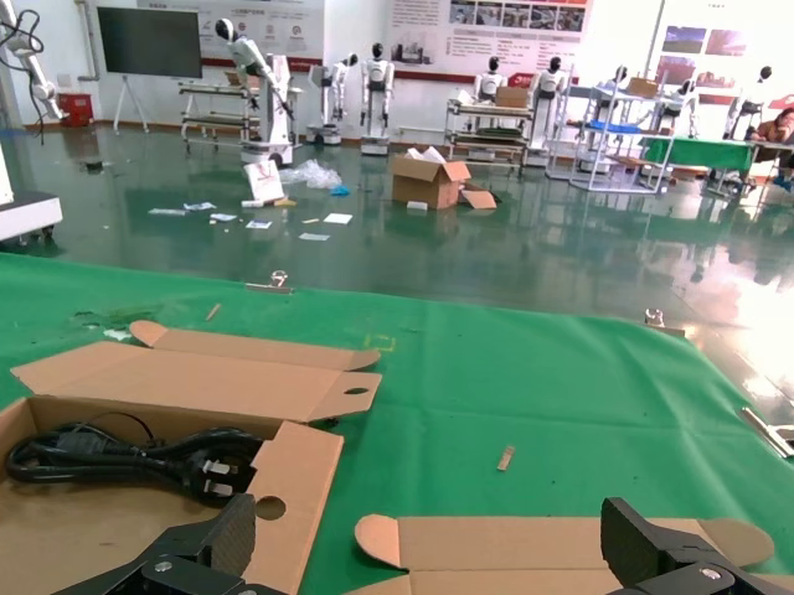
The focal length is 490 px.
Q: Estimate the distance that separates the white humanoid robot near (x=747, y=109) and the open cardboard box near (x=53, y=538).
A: 6.191 meters
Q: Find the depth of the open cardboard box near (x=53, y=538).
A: 0.333 meters
